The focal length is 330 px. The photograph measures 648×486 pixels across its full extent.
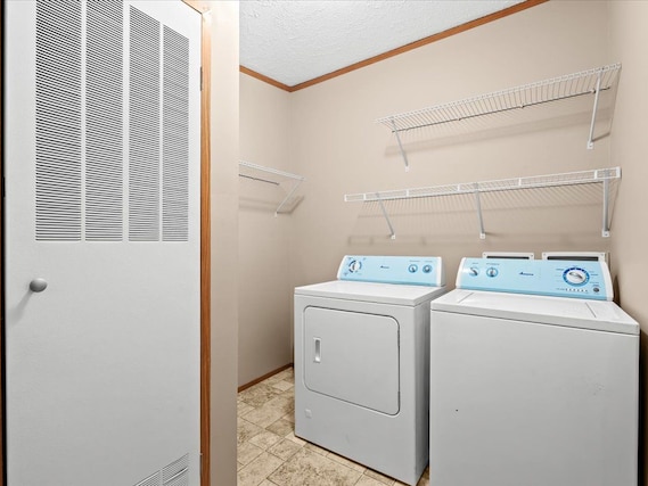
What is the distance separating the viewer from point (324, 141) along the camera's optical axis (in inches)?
115

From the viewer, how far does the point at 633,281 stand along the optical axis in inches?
51.4

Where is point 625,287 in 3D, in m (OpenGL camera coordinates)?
(1.29, -0.19, -1.44)

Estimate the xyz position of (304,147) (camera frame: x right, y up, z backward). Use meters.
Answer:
(-0.19, 0.89, -3.04)

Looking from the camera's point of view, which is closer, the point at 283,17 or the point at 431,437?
the point at 431,437

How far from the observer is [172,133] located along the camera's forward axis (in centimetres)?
114

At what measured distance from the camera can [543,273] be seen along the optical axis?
1711 millimetres

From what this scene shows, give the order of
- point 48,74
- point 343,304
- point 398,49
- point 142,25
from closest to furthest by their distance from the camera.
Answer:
point 48,74 < point 142,25 < point 343,304 < point 398,49

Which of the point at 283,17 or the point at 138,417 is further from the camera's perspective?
the point at 283,17

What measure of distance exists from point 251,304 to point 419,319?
1512 millimetres

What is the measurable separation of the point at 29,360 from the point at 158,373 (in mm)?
386

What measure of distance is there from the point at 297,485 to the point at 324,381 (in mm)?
512

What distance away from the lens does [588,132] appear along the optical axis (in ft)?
6.20

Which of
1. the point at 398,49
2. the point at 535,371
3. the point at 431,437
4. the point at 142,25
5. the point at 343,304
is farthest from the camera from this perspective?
the point at 398,49

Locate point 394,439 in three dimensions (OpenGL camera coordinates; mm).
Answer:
(362, -1019, -1707)

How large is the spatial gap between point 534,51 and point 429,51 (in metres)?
0.66

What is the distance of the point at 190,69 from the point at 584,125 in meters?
2.09

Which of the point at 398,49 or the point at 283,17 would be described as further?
the point at 398,49

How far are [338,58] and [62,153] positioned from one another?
2315mm

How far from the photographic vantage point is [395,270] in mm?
2239

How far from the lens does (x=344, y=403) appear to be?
1.86m

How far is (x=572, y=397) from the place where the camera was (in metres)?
1.23

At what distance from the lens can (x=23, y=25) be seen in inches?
30.6
